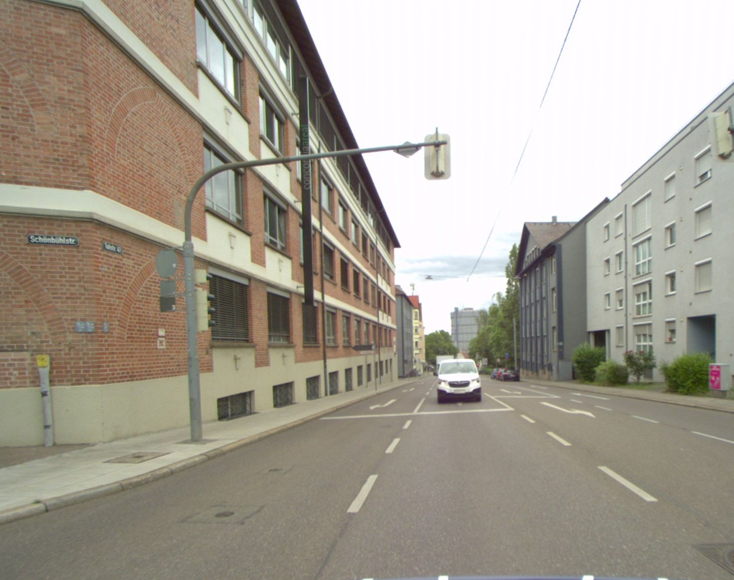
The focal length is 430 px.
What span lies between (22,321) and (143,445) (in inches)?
117

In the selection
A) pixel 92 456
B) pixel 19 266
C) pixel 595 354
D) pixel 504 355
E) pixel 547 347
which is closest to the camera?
pixel 92 456

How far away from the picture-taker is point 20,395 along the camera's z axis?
8.48m

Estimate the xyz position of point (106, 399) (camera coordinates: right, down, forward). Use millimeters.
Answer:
(-4756, 2123, 8834)

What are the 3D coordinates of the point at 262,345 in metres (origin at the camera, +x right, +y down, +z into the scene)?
(-3.48, 2.01, 15.84)

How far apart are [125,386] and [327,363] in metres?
14.2

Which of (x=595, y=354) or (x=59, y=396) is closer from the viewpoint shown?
(x=59, y=396)

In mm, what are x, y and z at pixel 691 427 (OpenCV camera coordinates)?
(7985, 3274, 8927)

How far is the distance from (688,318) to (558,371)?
17.1 m

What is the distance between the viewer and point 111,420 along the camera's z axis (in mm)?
8874

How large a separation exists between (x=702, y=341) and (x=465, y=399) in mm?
14477

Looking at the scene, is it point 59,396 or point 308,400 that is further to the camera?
point 308,400

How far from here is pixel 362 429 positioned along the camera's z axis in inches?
435

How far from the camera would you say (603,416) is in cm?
1132

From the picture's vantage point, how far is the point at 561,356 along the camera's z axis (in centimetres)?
3629

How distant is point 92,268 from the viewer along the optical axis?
903 cm

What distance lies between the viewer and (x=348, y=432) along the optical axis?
1083cm

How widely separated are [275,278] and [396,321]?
41.1m

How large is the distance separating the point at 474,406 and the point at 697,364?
986cm

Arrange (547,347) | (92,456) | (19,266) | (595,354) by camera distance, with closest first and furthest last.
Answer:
(92,456) → (19,266) → (595,354) → (547,347)

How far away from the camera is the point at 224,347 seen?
42.8ft

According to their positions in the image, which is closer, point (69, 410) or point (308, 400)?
point (69, 410)

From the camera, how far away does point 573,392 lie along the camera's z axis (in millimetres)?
23174
